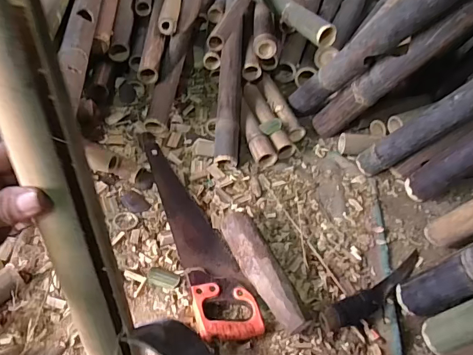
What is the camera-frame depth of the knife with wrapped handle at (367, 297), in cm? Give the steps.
Opposite edges: (323, 322), (418, 260)
Actual span across the line of sight ≈ 21.9 cm
Span in the image = √((418 − 323)² + (322 − 260)²) = 113 px
Focal length ≈ 410 px
Depth = focal length × actual span / span in the image = 410 × 21.9 / 113 = 79.5 cm
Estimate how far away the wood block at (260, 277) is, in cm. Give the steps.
Opposite edges: (226, 213), (298, 331)
Actual span across the line of sight ≈ 26.6 cm
Span in the image = √((298 − 226)² + (331 − 213)²) = 138 px
Depth = focal length × actual span / span in the image = 410 × 26.6 / 138 = 79.0 cm
